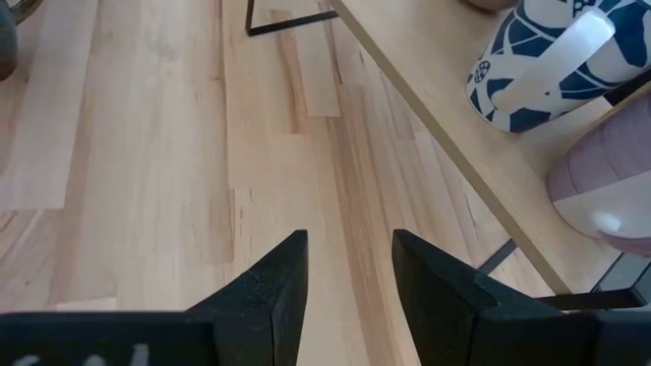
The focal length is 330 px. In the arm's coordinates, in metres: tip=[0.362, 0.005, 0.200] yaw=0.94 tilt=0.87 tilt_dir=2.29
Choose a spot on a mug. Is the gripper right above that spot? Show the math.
Mug: at (568, 49)
Where the gripper would land: (274, 314)
Error right in the picture ≈ 0.110 m
Error up in the picture ≈ 0.102 m
Picture right, in the arm's axes = (cos(yaw), sin(yaw)) = (cos(0.94), sin(0.94)) = (0.590, 0.808)
Picture up, in the arm's axes = (-sin(yaw), cos(yaw)) = (-0.808, 0.590)
Move = error right × picture right + error up × picture up = 0.110 × (0.590, 0.808) + 0.102 × (-0.808, 0.590) = (-0.018, 0.149) m
Goal = tip + move = (0.362, 0.005) + (-0.018, 0.149) = (0.344, 0.154) m
Length of the move = √((-0.018)² + 0.149²) = 0.150 m
Lined up (within 0.02 m)? 0.150 ≥ 0.02, so no
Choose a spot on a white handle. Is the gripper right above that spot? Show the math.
White handle: at (588, 34)
Where the gripper would land: (274, 314)
Error right in the picture ≈ 0.114 m
Error up in the picture ≈ 0.105 m
Picture right, in the arm's axes = (cos(yaw), sin(yaw)) = (cos(0.94), sin(0.94)) = (0.590, 0.808)
Picture up, in the arm's axes = (-sin(yaw), cos(yaw)) = (-0.808, 0.590)
Move = error right × picture right + error up × picture up = 0.114 × (0.590, 0.808) + 0.105 × (-0.808, 0.590) = (-0.018, 0.154) m
Goal = tip + move = (0.362, 0.005) + (-0.018, 0.154) = (0.344, 0.159) m
Length of the move = √((-0.018)² + 0.154²) = 0.155 m
Lined up (within 0.02 m)? 0.155 ≥ 0.02, so no
